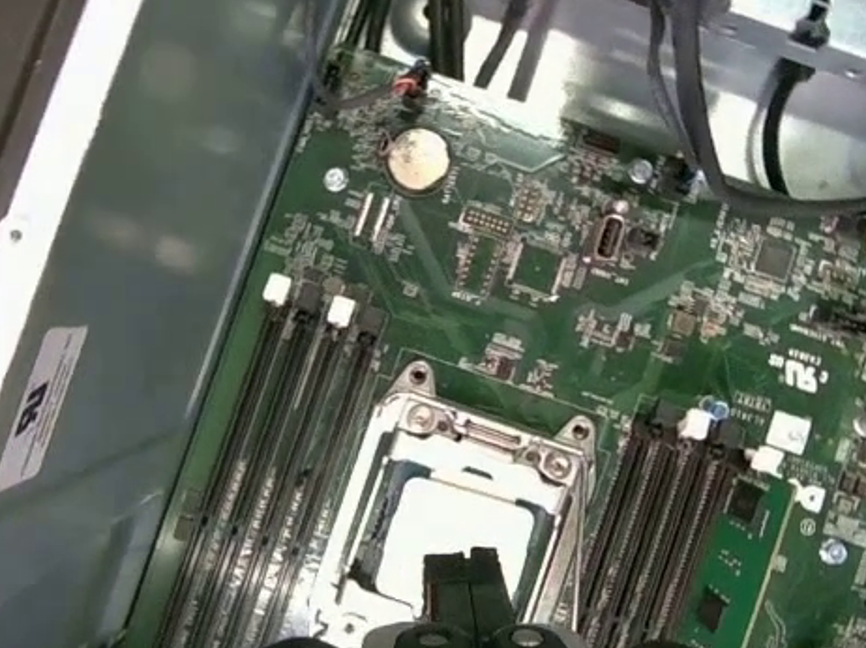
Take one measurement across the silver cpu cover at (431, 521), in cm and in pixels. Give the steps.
Real size ≈ 7.7 cm
Edge pixels: (344, 492), (573, 569)
Size in the image = sqrt((573 - 344)^2 + (569 - 492)^2) = 242 px
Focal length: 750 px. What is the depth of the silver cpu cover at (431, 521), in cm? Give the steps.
Depth = focal length * real size / size in the image = 750 * 7.7 / 242 = 23.9 cm
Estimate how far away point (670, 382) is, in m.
0.24
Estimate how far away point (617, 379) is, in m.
0.24
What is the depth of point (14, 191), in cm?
9.3
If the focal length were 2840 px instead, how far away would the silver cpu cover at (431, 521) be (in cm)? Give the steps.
Depth = focal length * real size / size in the image = 2840 * 7.7 / 242 = 90.4 cm
